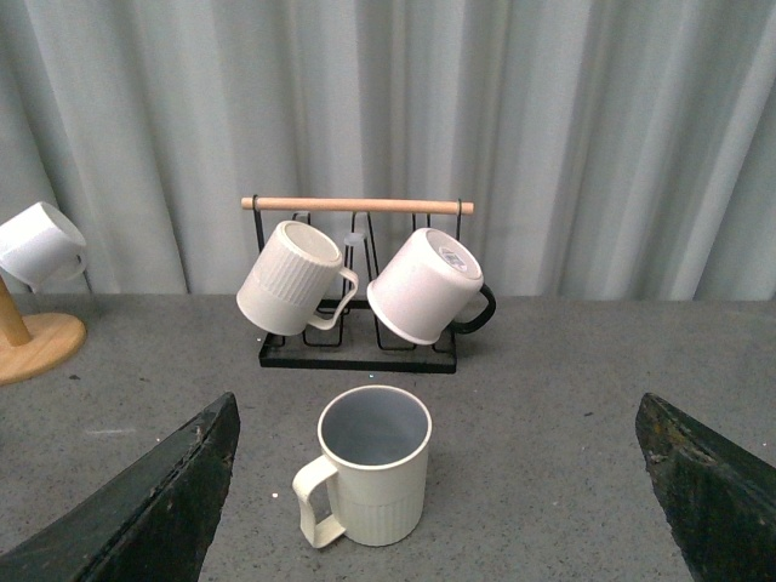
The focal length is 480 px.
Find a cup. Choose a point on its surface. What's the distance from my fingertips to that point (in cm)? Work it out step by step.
Where the fingertips would meet: at (426, 405), depth: about 10.0 cm
Cup: at (372, 427), depth: about 40.6 cm
Forward = object depth - fingertip depth = 40.6 - 10.0 = 30.6 cm
Right of the fingertips: about -2.1 cm
Down from the fingertips: about 8.7 cm
Straight-line distance = sqrt(forward^2 + right^2 + down^2) = sqrt(30.6^2 + (-2.1)^2 + 8.7^2) = 31.9 cm
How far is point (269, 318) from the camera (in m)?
0.492
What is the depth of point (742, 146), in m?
0.585
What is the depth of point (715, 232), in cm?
64.8
